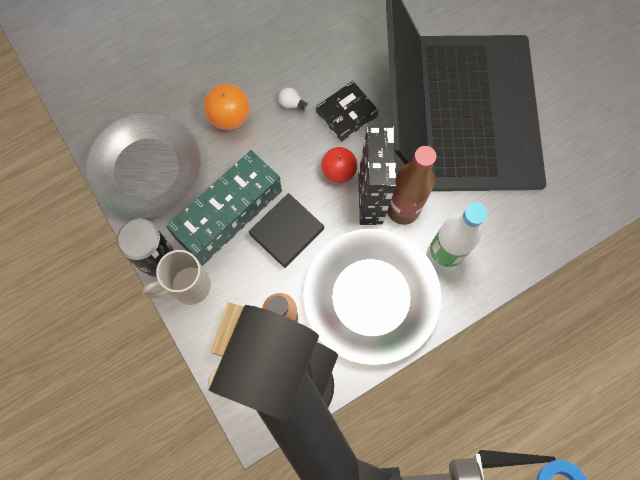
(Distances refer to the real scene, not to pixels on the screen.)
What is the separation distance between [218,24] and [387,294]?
608 mm

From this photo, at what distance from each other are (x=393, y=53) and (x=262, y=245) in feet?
1.241

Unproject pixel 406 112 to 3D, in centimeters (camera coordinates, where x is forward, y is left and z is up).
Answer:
(102.8, -13.9, 20.5)

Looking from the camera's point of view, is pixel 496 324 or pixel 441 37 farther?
pixel 496 324

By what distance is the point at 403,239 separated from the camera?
1.086 metres

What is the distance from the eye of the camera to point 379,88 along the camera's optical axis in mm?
1190

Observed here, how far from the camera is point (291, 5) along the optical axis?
4.059 ft

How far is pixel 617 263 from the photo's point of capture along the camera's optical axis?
1.804 m

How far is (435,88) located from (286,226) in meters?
0.381

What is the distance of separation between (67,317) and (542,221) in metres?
1.269

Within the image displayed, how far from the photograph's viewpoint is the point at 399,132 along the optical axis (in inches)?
38.31

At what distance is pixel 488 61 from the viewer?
3.918ft

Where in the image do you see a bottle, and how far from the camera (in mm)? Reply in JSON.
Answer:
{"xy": [456, 238], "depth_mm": 942}

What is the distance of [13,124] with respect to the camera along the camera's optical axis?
6.240 feet

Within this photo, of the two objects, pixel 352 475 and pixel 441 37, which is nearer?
pixel 352 475

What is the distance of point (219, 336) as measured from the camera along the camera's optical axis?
3.383ft

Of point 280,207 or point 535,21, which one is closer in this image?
point 280,207

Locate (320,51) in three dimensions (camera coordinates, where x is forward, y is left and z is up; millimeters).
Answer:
(1210, -1, 356)
